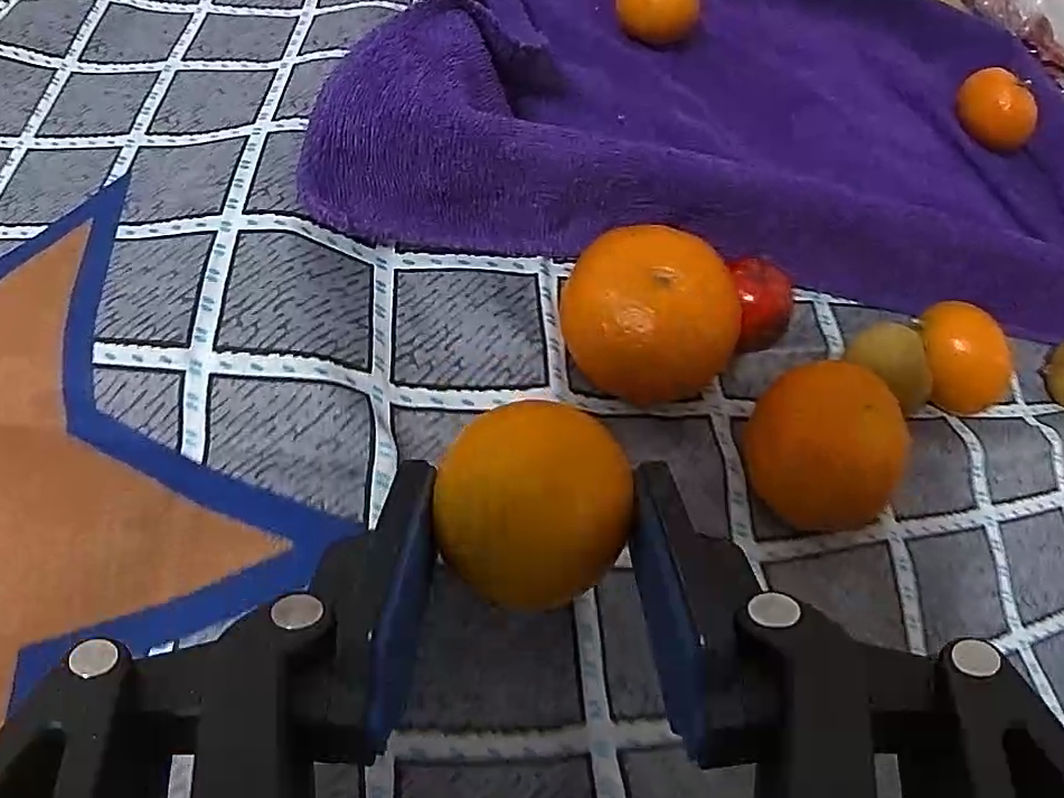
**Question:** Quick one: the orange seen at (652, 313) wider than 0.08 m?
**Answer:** nope

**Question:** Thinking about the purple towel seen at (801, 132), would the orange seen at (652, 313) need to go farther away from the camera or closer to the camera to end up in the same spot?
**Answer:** farther

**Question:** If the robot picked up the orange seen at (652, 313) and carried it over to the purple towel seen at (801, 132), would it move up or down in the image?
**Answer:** up

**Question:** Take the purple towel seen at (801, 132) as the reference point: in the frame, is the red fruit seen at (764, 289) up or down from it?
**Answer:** down

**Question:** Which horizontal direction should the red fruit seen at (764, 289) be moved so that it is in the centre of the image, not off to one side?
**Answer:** left

